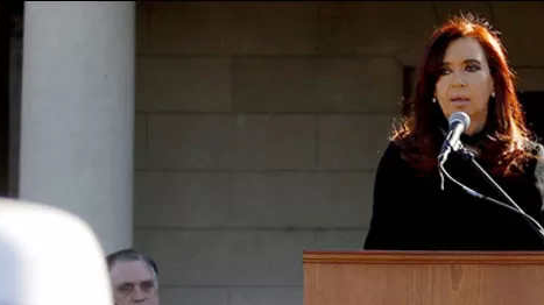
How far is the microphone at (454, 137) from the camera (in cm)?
1084.4
